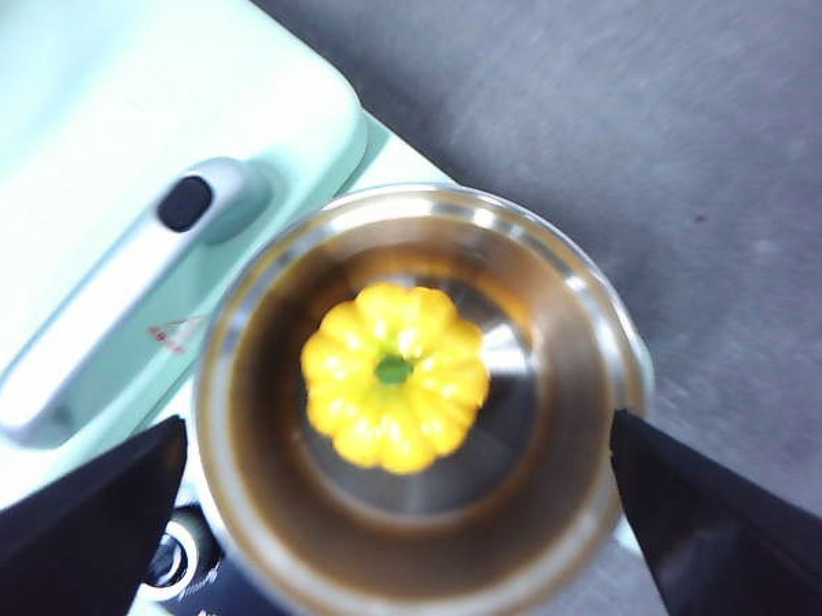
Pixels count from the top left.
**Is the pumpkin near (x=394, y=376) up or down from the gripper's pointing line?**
down

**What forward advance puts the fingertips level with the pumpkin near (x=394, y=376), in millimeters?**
108

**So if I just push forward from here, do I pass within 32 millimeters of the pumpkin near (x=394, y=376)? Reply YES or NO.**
NO

